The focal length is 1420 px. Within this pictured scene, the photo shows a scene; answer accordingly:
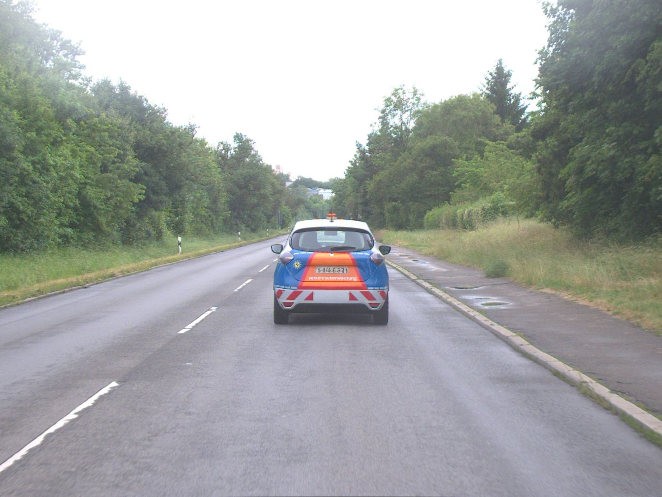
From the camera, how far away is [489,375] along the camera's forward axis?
1407 centimetres

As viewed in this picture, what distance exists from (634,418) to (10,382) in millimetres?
6129

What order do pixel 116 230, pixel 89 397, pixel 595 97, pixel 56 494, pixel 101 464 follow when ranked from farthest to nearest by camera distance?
pixel 116 230
pixel 595 97
pixel 89 397
pixel 101 464
pixel 56 494

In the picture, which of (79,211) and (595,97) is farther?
(79,211)

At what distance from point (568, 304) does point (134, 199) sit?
136ft

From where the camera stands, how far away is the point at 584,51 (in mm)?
36382

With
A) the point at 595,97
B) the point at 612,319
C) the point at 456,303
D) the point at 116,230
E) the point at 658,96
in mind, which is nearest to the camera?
the point at 612,319

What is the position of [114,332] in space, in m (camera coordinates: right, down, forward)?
(-2.99, 1.16, 19.64)

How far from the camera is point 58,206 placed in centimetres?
5335

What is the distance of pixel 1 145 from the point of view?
46.1m

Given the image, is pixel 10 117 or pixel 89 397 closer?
pixel 89 397

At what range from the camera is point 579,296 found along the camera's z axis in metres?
25.4

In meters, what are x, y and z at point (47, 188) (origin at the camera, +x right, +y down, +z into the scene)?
(-10.08, -2.12, 50.38)

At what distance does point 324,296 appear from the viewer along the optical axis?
19.6 metres

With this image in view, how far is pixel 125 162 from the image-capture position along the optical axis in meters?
61.9

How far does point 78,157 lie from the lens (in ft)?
186

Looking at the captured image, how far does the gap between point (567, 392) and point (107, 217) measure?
1946 inches

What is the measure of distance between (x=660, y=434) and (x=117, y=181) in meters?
53.1

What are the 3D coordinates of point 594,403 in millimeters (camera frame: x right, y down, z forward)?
(2231, 1298, 11984)

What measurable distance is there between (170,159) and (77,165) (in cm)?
2227

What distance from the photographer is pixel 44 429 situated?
33.7 ft

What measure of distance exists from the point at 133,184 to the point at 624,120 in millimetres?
32179
